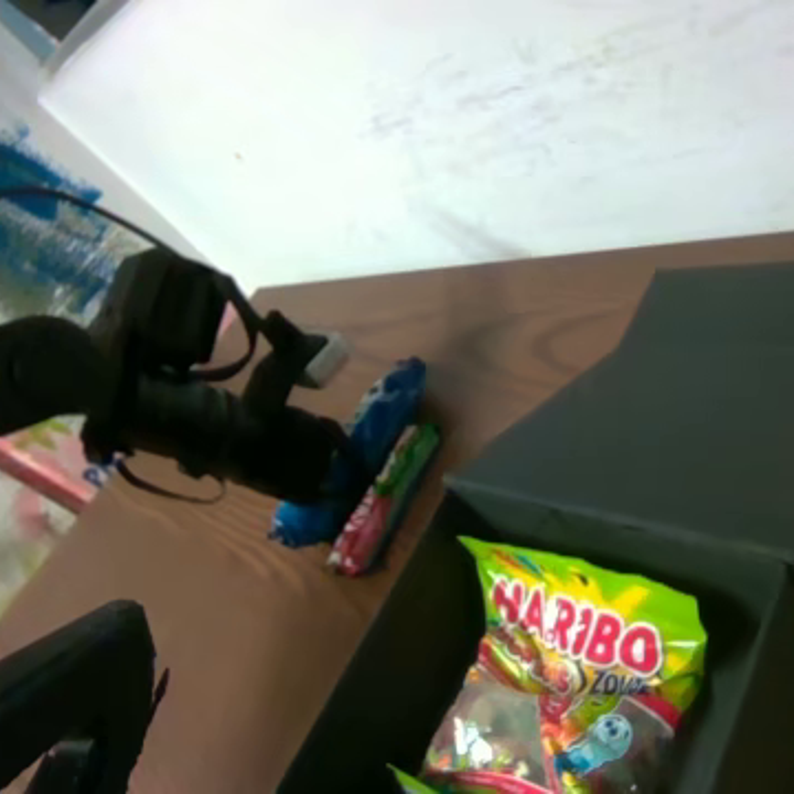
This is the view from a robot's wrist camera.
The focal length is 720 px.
Prompt: Given the gripper's current pointing direction, how far ahead of the fingertips is the candy bag at (581,684)? [m] Digits only.
Response: 0.186

Prompt: Is the candy bag at (581,684) located at the right of the gripper, in this picture? (Y/N)
Response: Y

